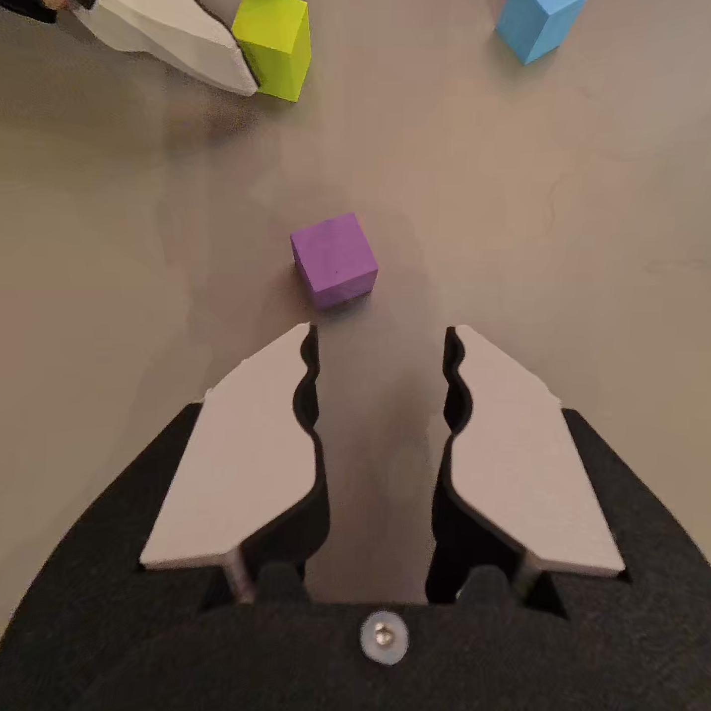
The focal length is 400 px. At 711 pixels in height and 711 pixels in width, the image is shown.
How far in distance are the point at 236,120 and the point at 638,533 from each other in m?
0.207

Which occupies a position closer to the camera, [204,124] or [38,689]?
[38,689]

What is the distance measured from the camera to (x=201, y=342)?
16.8cm

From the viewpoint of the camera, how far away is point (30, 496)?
0.156m

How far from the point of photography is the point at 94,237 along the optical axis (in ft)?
0.570

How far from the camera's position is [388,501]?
0.158 m

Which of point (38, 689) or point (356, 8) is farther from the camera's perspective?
point (356, 8)

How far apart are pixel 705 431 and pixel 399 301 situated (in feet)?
0.480

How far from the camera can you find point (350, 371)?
0.548 feet

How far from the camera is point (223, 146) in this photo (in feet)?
0.599

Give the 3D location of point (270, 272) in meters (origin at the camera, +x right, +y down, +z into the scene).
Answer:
(-0.035, -0.036, 0.173)

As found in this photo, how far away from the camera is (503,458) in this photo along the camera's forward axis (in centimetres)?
7.7

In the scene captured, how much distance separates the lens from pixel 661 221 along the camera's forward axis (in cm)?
18.2

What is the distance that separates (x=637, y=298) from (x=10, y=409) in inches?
10.42

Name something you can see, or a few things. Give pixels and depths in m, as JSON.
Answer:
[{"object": "yellow cube", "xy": [279, 45], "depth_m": 0.163}, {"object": "purple cube", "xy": [334, 259], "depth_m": 0.146}, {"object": "light blue cube", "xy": [544, 6], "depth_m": 0.171}]

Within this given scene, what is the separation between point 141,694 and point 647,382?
199 mm

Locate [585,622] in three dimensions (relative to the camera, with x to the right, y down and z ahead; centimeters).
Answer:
(3.2, 3.6, 5.2)
